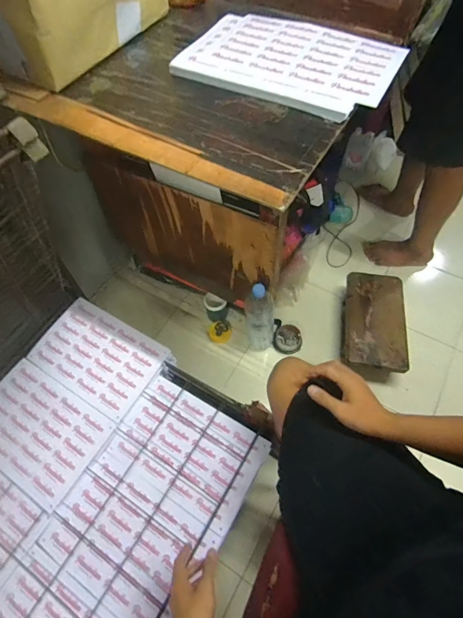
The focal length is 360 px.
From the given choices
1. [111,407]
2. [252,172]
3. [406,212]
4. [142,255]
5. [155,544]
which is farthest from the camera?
[406,212]

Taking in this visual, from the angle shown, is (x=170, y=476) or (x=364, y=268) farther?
(x=364, y=268)

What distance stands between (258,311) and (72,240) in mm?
670

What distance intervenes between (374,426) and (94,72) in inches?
30.75

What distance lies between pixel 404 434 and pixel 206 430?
47.6cm

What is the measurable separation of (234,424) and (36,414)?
0.47 meters

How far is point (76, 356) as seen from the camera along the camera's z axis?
0.93 meters

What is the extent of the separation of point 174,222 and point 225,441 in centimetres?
59.9

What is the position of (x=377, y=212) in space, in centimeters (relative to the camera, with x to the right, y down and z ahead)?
(61.2, -40.2, 150.0)

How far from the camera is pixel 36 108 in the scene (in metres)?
0.61

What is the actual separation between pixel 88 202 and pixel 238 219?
56.5 centimetres

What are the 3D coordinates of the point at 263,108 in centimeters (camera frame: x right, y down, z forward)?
(5.3, -32.7, 58.5)

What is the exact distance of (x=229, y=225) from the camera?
0.88m

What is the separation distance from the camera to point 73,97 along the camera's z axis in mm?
636

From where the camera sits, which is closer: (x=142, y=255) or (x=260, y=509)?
(x=260, y=509)

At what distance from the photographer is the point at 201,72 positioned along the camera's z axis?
63.0 centimetres

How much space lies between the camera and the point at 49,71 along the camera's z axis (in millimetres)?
603

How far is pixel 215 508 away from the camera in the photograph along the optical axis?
76.3 centimetres

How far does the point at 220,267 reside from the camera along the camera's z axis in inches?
42.62

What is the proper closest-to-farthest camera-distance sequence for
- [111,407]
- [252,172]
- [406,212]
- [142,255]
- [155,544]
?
1. [252,172]
2. [155,544]
3. [111,407]
4. [142,255]
5. [406,212]

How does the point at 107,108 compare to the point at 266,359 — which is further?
the point at 266,359

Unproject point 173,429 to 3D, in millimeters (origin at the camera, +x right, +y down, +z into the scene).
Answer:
(-138, 288, 855)

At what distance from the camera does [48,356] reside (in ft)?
3.06
